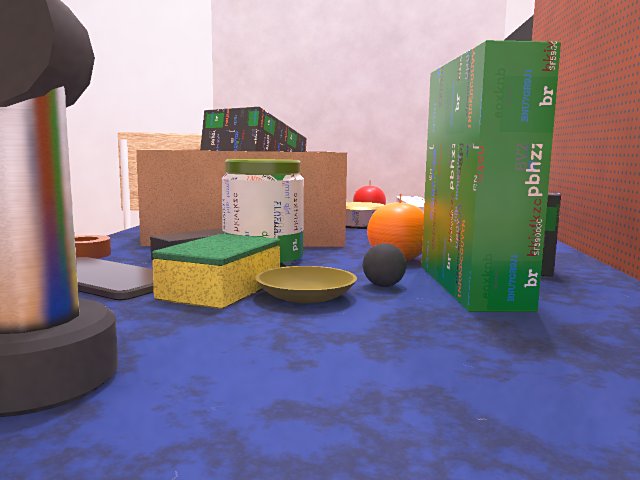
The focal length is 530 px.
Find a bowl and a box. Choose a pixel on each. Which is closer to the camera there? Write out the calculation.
Bowl: at (306, 281), depth ≈ 47.4 cm
Box: at (248, 131), depth ≈ 75.7 cm
Depths: 47.4 < 75.7
Answer: bowl
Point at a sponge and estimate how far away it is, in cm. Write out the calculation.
Position in the image: (213, 269)
Edge pixels: (153, 271), (262, 271)
Size in pixels = 262 − 153 = 109 px
Actual size ≈ 9.0 cm
Distance from the camera = focal length × actual size / size in pixels = 530 × 9.0 / 109 = 43.8 cm
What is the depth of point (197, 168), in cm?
65.4
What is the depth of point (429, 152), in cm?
53.4
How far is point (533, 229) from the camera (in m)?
0.40
